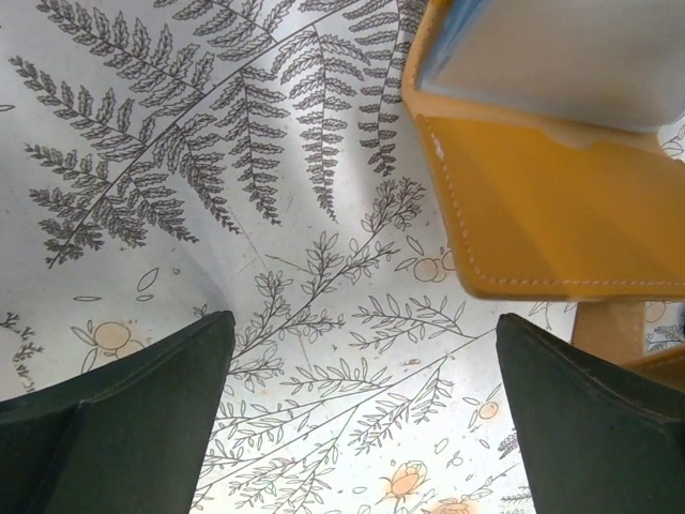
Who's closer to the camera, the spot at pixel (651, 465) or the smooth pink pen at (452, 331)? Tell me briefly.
The camera can't see the smooth pink pen from here.
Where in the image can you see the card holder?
(580, 214)
